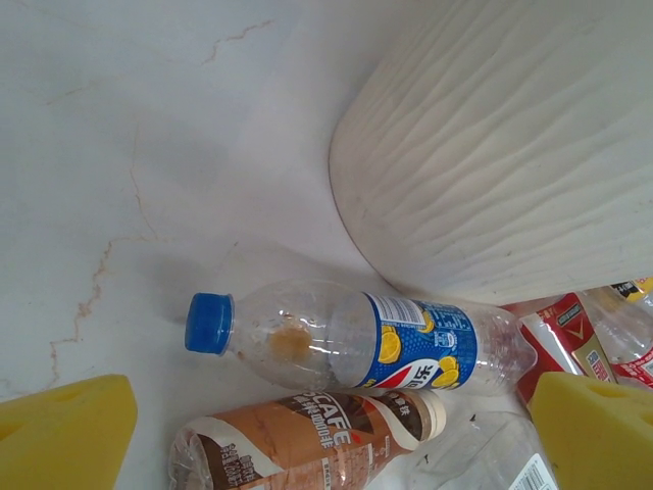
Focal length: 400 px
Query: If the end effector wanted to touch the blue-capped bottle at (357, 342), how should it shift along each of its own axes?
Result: Right: 1.4 cm, down: 6.9 cm, forward: 10.3 cm
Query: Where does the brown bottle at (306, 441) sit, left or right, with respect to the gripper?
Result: Left
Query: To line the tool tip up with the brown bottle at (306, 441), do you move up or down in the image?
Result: Down
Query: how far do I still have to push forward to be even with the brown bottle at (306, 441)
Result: ~5.7 cm
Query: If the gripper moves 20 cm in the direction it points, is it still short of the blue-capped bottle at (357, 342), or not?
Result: No
